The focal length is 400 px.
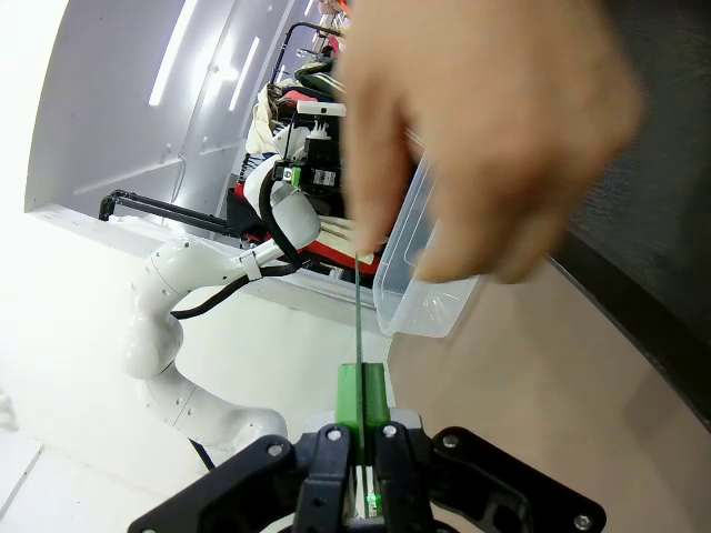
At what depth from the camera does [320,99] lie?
59.76 inches

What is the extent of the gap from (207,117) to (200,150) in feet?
1.313

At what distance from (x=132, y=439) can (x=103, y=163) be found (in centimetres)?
179.2

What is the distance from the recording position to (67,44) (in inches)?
53.47

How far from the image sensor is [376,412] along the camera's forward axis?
129 mm

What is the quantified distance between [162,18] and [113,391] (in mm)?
2433

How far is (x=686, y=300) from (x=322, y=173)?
477 mm

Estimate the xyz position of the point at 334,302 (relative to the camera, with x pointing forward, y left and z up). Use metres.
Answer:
(1.971, 0.107, -0.137)

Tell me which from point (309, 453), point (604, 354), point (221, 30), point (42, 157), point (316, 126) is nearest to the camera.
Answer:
point (309, 453)

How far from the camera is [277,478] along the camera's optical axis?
0.098m

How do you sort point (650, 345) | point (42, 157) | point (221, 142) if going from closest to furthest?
point (650, 345) → point (42, 157) → point (221, 142)

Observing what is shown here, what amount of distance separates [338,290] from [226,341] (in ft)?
2.090

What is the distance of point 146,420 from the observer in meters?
2.018

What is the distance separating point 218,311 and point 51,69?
1486 mm

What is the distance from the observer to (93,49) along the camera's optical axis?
1594 mm

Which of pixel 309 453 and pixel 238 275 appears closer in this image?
pixel 309 453

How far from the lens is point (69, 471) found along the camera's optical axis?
2.075 m

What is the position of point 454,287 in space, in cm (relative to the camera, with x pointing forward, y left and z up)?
(56.0, -14.0, -1.7)

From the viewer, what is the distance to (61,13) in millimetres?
1197

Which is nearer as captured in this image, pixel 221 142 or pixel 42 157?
pixel 42 157

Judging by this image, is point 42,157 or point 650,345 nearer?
point 650,345

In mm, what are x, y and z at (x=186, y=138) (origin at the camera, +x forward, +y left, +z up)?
(3561, 1682, 1346)

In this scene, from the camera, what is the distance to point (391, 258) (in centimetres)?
70.2
